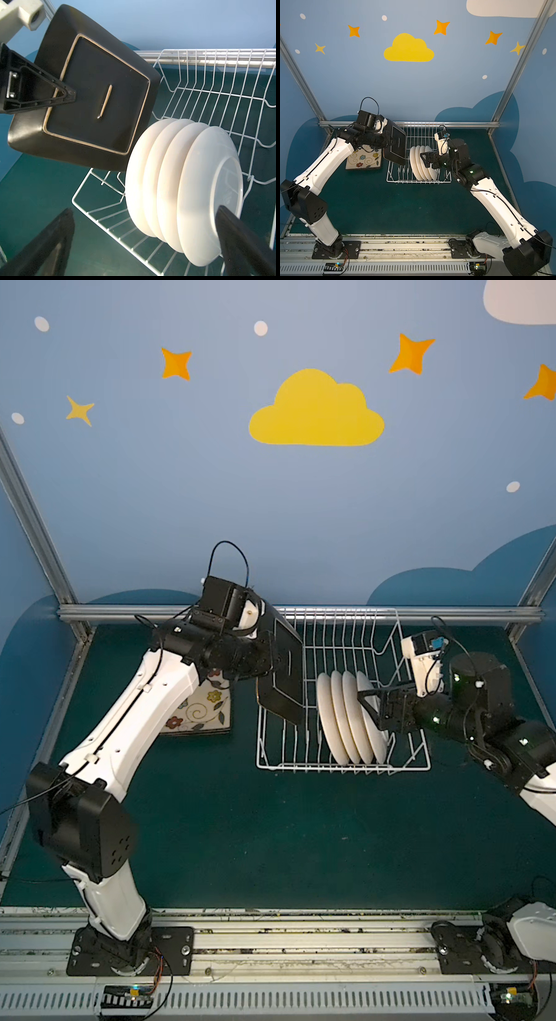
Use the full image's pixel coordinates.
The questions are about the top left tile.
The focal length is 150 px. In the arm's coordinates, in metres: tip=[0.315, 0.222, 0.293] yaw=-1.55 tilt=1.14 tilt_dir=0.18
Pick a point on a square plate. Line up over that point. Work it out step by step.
Square plate: pixel (96, 105)
Where the gripper would land: (174, 232)
Gap right in the picture ~ -0.084 m
Gap up in the picture ~ 0.149 m
Picture right, in the arm's axes = (cos(yaw), sin(yaw)) = (cos(-1.55), sin(-1.55)) = (0.021, -1.000)
Picture up, in the arm's axes = (-sin(yaw), cos(yaw)) = (1.000, 0.021)
Move = gap right * picture right + gap up * picture up = -0.084 * (0.021, -1.000) + 0.149 * (1.000, 0.021) = (0.147, 0.087) m
Goal = tip + move = (0.315, 0.222) + (0.147, 0.087) = (0.462, 0.309) m
Distance to move = sqrt(0.147**2 + 0.087**2) = 0.171 m
Already lined up (within 0.02 m)? 0.171 >= 0.02, so no
